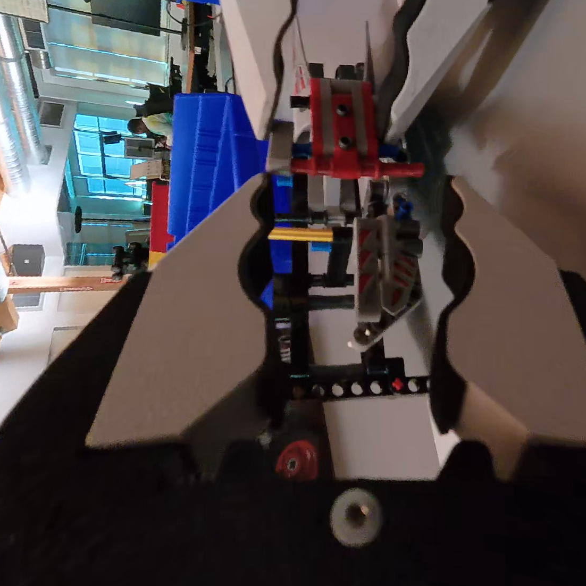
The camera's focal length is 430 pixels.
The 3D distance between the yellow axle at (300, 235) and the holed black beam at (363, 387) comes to 0.067 m.
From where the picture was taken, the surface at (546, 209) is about 0.124 m away.
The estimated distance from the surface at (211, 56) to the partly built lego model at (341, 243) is 3.694 m.
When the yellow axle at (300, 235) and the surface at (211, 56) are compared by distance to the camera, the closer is the yellow axle at (300, 235).
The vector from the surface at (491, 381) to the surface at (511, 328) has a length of 0.014 m.
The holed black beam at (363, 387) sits 0.179 m from the camera.
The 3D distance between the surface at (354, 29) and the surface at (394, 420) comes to 0.241 m.
